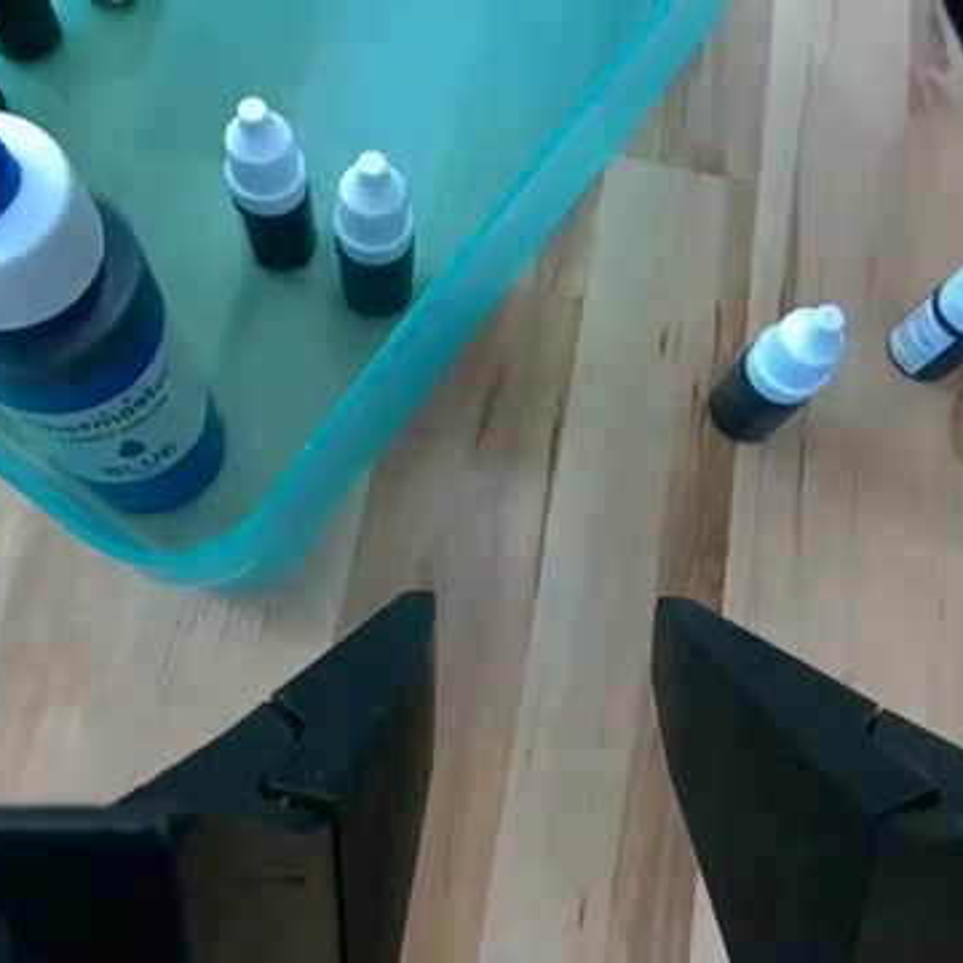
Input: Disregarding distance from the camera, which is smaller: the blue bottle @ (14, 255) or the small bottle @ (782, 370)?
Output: small bottle
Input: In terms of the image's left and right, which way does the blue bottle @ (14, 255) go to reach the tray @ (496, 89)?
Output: right
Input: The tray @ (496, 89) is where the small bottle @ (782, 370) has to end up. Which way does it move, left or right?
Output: left
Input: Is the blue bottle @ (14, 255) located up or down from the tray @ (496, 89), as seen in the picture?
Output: down
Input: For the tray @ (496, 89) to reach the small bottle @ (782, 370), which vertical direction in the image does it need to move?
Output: down
